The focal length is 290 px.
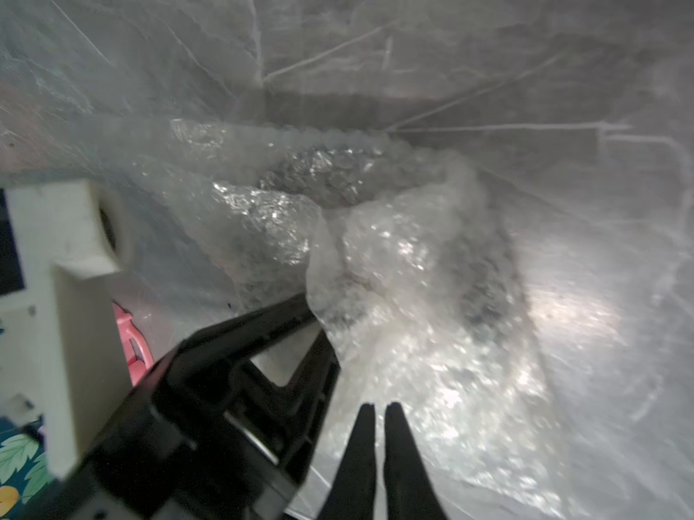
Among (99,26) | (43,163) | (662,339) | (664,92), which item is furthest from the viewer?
(43,163)

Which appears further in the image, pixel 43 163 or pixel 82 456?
pixel 43 163

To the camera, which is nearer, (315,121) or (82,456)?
(82,456)

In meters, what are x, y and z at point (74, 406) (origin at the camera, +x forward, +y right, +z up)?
(0.097, -0.086, -0.043)

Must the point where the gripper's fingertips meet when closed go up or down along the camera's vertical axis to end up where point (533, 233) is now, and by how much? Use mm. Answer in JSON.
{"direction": "up", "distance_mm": 60}

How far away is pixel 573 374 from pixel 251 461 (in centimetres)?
14.4

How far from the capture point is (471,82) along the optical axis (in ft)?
0.367

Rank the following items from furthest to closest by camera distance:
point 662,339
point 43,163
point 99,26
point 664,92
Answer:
point 43,163 > point 99,26 > point 662,339 > point 664,92

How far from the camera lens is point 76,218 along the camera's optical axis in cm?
10.0

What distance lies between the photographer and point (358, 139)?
0.449ft

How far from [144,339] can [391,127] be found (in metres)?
0.295

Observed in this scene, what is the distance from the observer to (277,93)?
147 millimetres

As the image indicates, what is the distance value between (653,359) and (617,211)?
6.4 cm

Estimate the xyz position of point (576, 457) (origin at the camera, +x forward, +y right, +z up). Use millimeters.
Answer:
(145, 119, -96)

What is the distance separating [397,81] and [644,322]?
0.457 ft

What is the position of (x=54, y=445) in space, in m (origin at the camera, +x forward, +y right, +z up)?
(0.097, -0.091, -0.054)

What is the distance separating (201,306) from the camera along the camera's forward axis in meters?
0.233

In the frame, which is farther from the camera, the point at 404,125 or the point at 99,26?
the point at 99,26

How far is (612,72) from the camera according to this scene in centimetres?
9.5

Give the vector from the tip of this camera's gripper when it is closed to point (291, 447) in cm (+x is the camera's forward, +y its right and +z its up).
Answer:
(2.1, -2.7, -1.9)

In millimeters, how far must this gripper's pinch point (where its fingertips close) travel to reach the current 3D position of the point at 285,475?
41

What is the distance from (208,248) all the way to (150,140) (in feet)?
0.237

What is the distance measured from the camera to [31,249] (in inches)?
3.76

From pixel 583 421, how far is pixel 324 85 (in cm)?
19.6

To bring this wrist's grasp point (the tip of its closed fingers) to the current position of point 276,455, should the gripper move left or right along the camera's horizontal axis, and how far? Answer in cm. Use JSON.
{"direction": "left", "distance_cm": 3.2}

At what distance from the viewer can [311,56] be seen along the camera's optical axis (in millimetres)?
134

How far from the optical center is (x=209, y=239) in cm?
20.1
